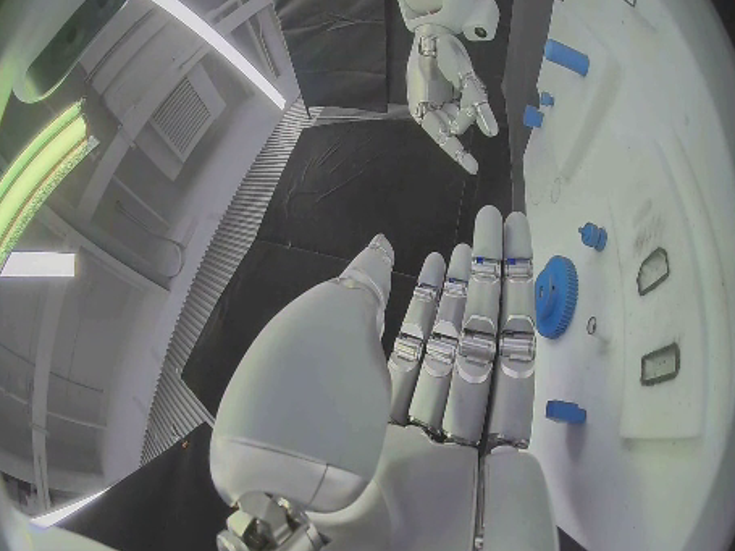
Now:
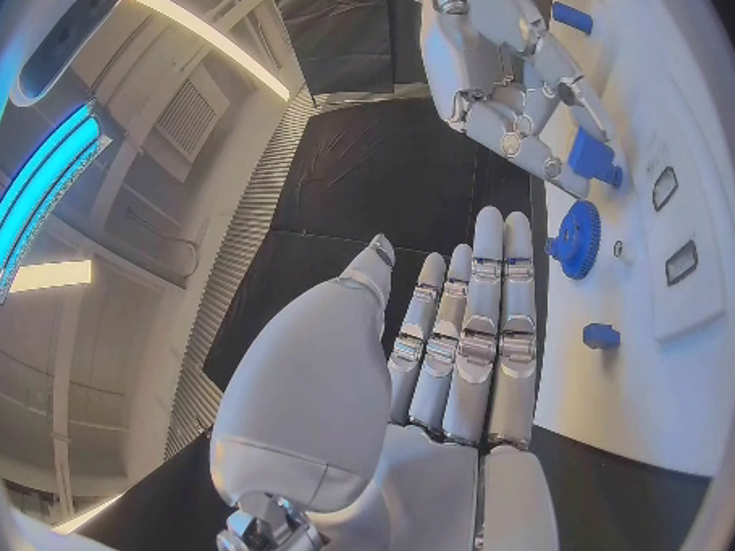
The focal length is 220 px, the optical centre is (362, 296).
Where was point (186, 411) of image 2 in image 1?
[164, 416]
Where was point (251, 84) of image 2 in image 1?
[248, 89]
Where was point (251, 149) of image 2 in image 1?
[243, 155]
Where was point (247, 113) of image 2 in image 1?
[242, 118]
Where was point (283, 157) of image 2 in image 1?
[274, 166]
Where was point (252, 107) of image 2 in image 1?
[248, 112]
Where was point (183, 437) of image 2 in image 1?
[160, 442]
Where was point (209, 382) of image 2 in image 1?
[187, 388]
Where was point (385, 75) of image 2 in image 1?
[379, 94]
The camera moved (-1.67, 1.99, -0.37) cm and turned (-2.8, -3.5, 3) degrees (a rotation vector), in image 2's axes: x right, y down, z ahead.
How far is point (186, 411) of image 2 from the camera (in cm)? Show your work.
Same point in image 1: (164, 416)
Lens distortion: too large to triangulate
Estimated depth ≈ 108.6 cm
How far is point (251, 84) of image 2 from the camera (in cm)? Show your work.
Same point in image 1: (248, 89)
Lens distortion: too large to triangulate
Estimated depth ≈ 184.5 cm
